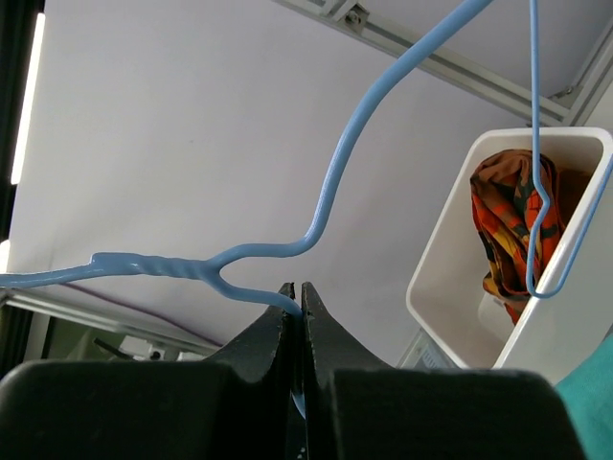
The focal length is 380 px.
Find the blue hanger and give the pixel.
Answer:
[316, 225]

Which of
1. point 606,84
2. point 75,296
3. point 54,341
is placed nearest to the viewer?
point 606,84

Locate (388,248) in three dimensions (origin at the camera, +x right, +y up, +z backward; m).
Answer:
(0.182, -0.034, -0.836)

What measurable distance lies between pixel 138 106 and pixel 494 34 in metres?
0.660

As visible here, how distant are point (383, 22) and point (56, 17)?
541 millimetres

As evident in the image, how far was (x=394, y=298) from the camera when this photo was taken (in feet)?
2.911

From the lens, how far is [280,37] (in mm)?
659

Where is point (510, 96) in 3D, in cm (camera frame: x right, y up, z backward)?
(34.6, 23.1, -62.8)

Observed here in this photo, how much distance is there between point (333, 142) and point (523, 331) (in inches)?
18.25

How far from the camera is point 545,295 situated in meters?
0.435

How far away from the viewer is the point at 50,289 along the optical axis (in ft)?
2.656

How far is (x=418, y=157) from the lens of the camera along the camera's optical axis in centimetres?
76.2

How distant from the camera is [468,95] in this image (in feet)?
2.373

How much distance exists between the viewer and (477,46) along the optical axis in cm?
67.3

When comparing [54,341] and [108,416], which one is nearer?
[108,416]

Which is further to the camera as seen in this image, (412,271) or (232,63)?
(412,271)

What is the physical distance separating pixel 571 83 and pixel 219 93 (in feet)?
2.087

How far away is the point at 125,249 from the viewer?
788mm
